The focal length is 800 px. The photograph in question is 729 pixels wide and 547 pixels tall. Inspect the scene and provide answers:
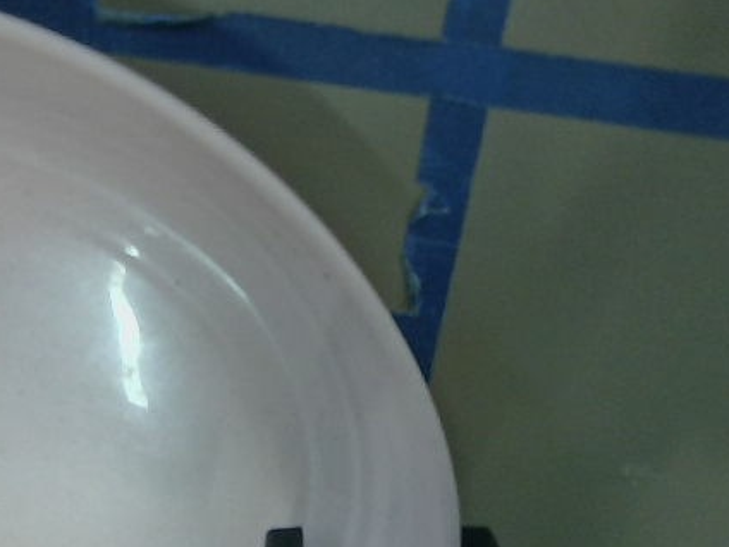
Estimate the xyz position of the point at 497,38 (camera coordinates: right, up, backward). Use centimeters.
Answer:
(2.2, 3.9, -13.4)

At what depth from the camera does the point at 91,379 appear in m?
0.16

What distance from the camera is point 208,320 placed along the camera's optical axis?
15.2cm

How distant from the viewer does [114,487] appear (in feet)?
0.54

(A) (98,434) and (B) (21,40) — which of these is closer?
(B) (21,40)

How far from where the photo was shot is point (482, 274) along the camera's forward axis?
0.494ft

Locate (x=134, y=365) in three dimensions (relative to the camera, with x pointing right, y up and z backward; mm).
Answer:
(-45, -18, -155)

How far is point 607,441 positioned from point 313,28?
0.324ft

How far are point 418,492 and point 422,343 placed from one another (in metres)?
0.03

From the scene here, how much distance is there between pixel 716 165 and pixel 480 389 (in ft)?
0.19

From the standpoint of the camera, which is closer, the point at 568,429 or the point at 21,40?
the point at 21,40

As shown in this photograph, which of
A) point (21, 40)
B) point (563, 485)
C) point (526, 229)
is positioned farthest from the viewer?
point (563, 485)

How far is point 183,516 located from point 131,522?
0.038 feet

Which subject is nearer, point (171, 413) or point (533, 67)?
point (533, 67)

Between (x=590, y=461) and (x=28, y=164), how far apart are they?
12.4 cm

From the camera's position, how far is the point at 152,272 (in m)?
0.15

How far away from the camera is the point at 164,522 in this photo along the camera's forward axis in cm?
16.8

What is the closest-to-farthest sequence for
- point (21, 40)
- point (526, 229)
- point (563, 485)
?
point (21, 40), point (526, 229), point (563, 485)

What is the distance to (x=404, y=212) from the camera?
147 millimetres

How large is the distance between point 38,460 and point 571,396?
0.11 meters

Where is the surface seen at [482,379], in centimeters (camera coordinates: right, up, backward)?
(2.3, -2.1, -15.9)

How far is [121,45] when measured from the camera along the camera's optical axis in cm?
13.8

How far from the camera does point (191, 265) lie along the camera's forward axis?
0.485 ft
